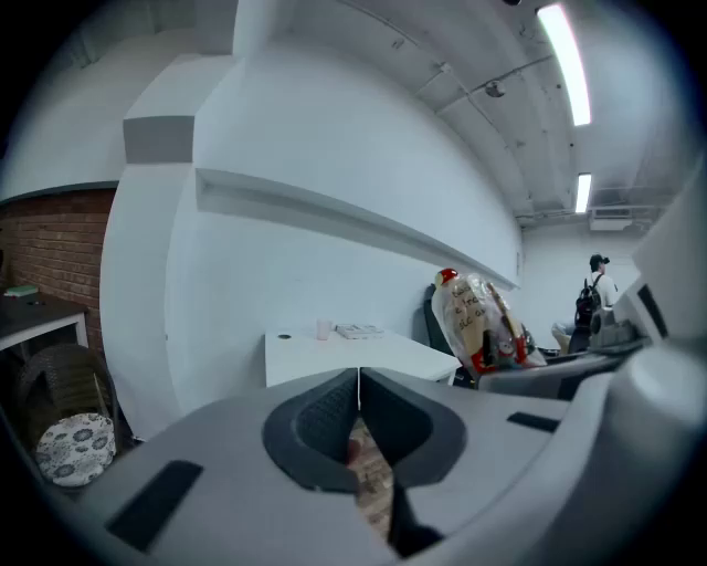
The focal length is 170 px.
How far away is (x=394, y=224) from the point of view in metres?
1.073

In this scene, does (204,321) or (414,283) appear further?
(414,283)

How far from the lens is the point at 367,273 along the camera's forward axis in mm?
1115

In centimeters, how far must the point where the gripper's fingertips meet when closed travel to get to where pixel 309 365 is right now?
50.8

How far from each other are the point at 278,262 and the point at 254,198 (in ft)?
1.234

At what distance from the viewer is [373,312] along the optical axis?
1.157 metres

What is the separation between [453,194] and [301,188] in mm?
1454

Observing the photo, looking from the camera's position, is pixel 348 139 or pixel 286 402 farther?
pixel 348 139

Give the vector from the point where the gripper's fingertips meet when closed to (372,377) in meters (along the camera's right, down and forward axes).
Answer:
(0.003, 0.004, -0.016)

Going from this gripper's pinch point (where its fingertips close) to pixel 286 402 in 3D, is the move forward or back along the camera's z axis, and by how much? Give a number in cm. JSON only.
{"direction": "back", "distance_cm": 4.6}

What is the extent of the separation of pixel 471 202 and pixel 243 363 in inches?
99.22

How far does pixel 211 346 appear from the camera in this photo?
2.256 feet

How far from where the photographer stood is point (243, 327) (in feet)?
2.527

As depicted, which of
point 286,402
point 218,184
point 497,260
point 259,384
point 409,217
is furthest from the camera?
point 497,260

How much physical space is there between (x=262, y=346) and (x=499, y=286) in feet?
12.051

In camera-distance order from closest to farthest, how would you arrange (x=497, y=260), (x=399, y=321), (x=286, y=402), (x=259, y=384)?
1. (x=286, y=402)
2. (x=259, y=384)
3. (x=399, y=321)
4. (x=497, y=260)

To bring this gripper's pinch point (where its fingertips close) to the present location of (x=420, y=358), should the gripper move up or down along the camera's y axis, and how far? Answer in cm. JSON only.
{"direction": "down", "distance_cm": 29.0}

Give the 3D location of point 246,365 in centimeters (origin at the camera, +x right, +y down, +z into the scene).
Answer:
(-59.9, 45.8, 77.9)

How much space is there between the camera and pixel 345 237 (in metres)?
1.022

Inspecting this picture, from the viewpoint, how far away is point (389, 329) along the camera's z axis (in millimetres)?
1237

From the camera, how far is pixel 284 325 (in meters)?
0.875

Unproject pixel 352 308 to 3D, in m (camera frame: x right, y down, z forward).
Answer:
(-0.010, 0.168, 1.076)

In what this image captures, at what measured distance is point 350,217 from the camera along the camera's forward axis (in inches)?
40.61

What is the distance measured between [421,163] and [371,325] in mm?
1350

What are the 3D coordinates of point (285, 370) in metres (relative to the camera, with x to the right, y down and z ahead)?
(-0.217, 0.276, 0.468)

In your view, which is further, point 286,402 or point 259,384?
point 259,384

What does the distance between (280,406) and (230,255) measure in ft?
2.993
